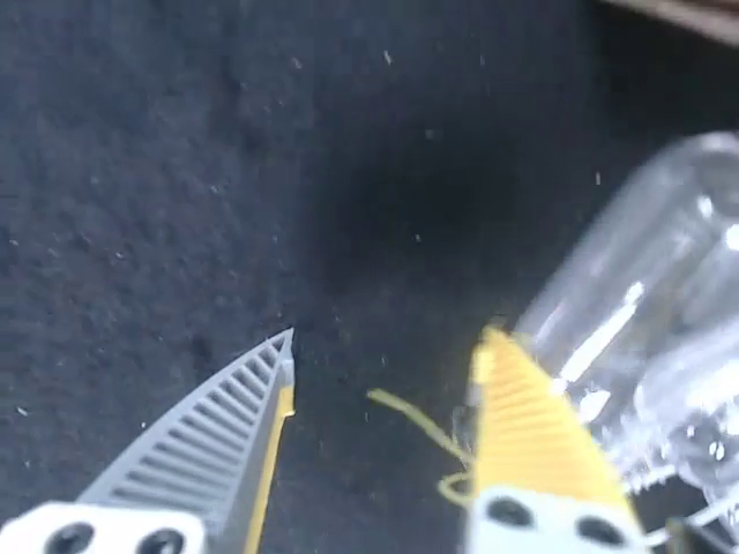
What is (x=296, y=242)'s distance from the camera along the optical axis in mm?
128

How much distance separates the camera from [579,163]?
4.71 inches

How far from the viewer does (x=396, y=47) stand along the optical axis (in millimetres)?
105

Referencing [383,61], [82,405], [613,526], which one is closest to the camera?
[613,526]

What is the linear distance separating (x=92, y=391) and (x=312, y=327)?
0.222 feet

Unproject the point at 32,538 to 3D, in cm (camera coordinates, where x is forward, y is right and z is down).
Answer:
(6.9, -4.3, 3.6)

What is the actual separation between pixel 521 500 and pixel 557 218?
7.2 centimetres

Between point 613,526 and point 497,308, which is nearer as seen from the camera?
point 613,526

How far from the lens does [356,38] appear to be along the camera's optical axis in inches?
4.10

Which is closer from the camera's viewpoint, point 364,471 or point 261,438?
point 261,438

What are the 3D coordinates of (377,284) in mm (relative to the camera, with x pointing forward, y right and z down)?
(135, 5, 4)

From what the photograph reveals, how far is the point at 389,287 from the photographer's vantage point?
0.446 ft

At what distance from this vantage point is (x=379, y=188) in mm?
121

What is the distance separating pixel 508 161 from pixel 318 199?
0.044 meters

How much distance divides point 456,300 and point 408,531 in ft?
0.344

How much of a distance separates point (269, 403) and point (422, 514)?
0.111m

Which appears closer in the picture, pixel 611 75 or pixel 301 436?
pixel 611 75

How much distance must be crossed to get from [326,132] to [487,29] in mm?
38

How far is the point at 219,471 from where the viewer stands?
87 millimetres

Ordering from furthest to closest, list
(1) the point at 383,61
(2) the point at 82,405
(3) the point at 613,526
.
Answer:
1. (2) the point at 82,405
2. (1) the point at 383,61
3. (3) the point at 613,526

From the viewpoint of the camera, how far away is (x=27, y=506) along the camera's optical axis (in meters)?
0.180

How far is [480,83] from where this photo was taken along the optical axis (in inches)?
4.31

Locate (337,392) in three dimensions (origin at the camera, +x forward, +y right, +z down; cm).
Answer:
(15.5, -0.6, 3.7)
